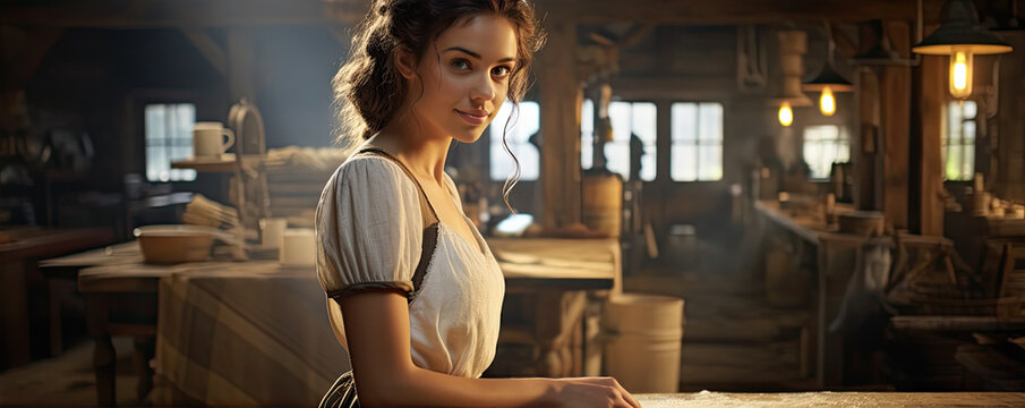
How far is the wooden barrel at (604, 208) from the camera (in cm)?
534.0
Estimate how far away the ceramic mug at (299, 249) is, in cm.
430.1
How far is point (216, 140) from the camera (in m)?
4.605
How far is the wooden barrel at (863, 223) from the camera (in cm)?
564.1
